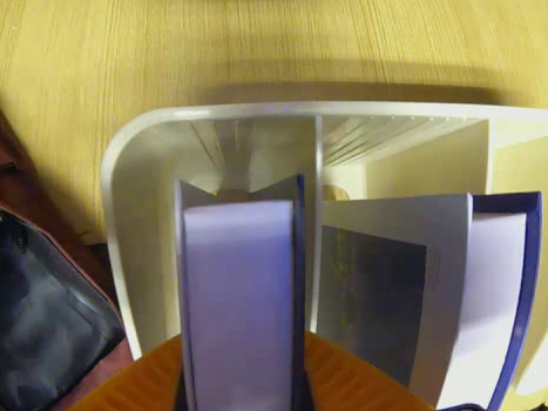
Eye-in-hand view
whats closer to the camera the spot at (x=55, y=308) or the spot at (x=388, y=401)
spot at (x=388, y=401)

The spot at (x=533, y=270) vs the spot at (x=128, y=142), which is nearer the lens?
spot at (x=533, y=270)

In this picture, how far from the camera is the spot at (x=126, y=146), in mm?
140

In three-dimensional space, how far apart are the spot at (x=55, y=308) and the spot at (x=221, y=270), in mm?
245

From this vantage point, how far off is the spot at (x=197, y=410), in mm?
101

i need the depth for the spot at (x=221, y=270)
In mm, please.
105

